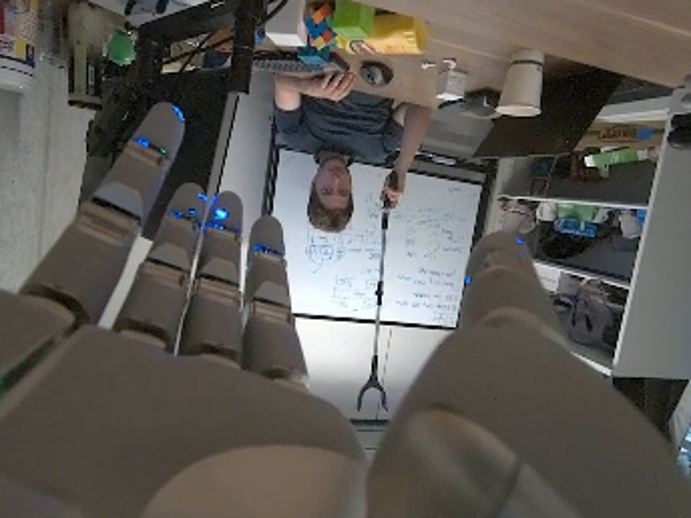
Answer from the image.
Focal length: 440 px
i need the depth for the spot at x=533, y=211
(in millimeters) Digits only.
2505

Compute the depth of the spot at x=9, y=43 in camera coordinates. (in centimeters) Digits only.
85.7

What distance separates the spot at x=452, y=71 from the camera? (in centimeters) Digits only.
108.1

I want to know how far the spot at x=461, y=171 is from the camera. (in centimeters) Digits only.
238.2

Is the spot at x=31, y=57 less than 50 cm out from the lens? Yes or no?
No

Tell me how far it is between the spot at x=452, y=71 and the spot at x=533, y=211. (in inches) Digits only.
63.6

